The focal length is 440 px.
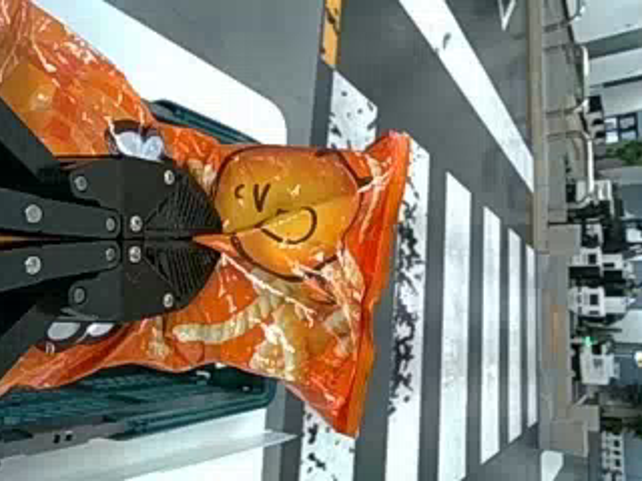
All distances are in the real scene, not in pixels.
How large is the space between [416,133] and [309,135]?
115.4 centimetres

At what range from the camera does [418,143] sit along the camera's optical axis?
279.0 cm

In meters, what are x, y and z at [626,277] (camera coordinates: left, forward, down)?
(-6.262, 8.363, 0.764)

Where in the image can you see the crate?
(133, 395)

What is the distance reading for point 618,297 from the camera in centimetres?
808.7

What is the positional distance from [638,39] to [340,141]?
531.95 inches

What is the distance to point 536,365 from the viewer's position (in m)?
5.476

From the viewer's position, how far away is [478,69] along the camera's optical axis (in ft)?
13.113

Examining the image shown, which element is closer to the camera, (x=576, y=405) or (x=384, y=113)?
(x=384, y=113)

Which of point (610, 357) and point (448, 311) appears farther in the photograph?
point (610, 357)

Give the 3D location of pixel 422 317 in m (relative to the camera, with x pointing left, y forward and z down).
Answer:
(-0.645, 2.717, 0.490)

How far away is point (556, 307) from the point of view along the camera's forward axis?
637.6 cm

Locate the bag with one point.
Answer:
[273,321]

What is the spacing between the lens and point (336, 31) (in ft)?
6.852

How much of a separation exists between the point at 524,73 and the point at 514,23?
0.729 metres

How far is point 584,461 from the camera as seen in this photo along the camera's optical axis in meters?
9.575

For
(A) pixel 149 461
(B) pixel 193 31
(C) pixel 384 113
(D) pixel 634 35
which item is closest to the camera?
(A) pixel 149 461

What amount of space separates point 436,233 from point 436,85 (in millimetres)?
1095

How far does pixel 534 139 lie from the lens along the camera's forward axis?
237.86 inches
